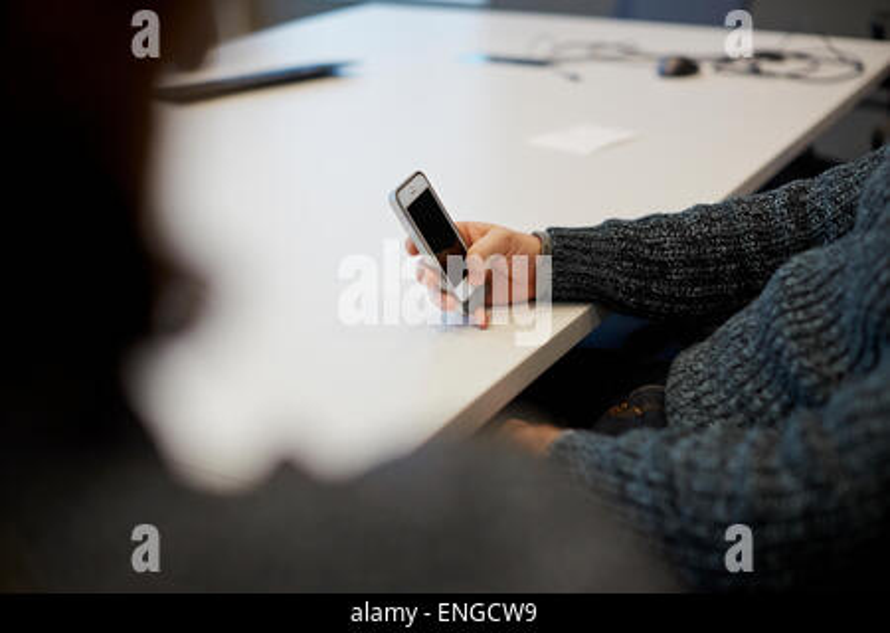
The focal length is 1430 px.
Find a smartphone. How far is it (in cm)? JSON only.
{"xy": [432, 232], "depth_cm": 124.2}
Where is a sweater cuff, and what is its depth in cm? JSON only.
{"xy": [584, 264], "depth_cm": 128.2}
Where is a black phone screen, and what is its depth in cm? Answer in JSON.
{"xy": [438, 232], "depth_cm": 124.8}
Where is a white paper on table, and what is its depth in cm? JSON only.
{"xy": [582, 139], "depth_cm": 169.6}
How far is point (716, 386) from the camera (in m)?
1.22
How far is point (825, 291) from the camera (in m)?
1.14
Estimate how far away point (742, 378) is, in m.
1.19
